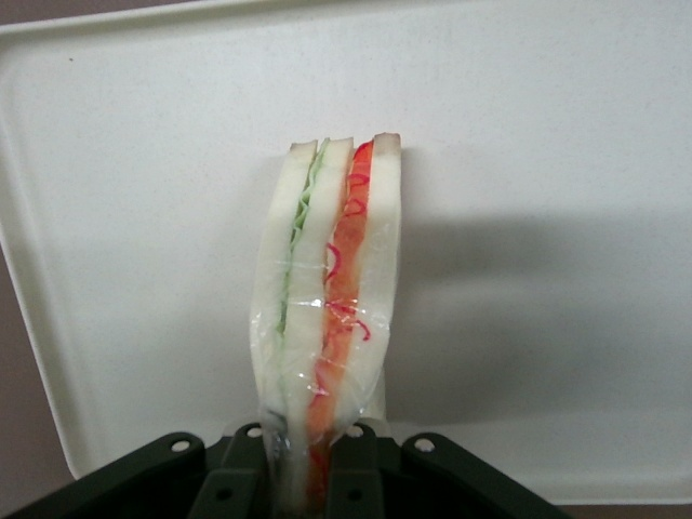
From the viewpoint of this photo, the surface at [305, 281] is 13 centimetres away.
The distance from the camera to the surface at [67, 36] is 20 centimetres.
Along the camera's viewing axis, the cream-white tray at pixel [541, 130] is 19 centimetres out.
The camera is separated from the surface at [502, 493] by 9 centimetres.
Comparing how far the sandwich at pixel [330, 313] and the surface at [200, 361] are from the camera, the nearer is the sandwich at pixel [330, 313].
Straight-line distance, the sandwich at pixel [330, 313] to the surface at [502, 493]: 6 centimetres.
